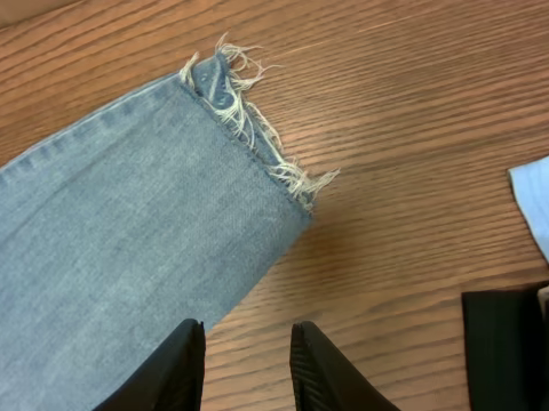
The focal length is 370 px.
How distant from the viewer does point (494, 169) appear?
0.239 metres

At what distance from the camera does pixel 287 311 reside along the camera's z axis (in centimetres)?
25.0

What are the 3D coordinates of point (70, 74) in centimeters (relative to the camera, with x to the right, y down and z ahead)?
(-15.1, -9.7, 26.2)

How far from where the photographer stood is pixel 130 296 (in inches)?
10.22

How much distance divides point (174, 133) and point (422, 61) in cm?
16.9

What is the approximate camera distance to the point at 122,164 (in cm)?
25.9

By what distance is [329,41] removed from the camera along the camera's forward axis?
0.246 meters

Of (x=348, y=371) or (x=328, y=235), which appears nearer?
(x=348, y=371)

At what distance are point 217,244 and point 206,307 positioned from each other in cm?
4.5

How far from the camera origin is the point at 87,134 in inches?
10.27

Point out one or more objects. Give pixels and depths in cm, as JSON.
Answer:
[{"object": "frayed hem", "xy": [262, 133], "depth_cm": 25.1}]

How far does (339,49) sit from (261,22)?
2.19 inches

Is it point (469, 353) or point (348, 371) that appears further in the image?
point (469, 353)

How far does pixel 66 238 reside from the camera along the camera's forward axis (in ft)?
0.864

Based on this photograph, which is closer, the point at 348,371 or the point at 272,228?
the point at 348,371

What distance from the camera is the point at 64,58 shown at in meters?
0.262

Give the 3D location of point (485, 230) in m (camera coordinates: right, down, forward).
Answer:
(0.130, 0.015, 0.240)

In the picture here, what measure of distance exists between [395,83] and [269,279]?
5.96 inches
